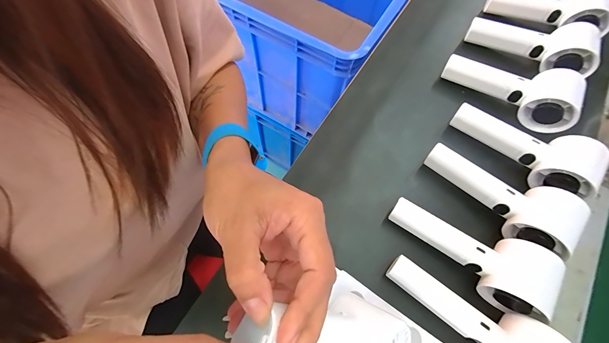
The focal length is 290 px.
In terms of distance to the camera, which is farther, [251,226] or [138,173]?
[138,173]

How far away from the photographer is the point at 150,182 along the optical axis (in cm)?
20.5

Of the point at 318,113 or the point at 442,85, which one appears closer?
the point at 442,85

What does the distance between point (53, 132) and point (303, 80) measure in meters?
0.495

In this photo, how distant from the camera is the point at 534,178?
0.328 meters

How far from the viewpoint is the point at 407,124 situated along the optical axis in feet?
1.233

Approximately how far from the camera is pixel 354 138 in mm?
365

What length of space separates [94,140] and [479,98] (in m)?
0.433

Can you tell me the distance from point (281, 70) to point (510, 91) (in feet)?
1.394

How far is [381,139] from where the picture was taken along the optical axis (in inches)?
14.50

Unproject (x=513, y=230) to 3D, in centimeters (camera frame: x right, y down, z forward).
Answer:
(21.6, 6.1, 29.8)

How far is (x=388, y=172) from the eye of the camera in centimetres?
35.0

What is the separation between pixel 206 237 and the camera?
540 mm

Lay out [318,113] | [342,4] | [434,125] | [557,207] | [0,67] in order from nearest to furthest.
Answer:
1. [0,67]
2. [557,207]
3. [434,125]
4. [318,113]
5. [342,4]

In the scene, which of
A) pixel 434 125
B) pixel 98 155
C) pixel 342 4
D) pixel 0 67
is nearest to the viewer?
pixel 0 67

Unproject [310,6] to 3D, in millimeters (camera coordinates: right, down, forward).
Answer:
(22, -586, 1032)

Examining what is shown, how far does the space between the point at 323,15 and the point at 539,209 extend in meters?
0.963

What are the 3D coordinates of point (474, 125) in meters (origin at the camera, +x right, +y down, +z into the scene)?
(0.201, -0.054, 0.341)

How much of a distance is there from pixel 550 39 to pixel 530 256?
306 mm

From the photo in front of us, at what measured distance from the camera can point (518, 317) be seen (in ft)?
0.822

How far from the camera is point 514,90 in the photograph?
35.8 cm

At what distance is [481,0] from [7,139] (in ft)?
2.014

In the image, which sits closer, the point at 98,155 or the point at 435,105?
the point at 98,155
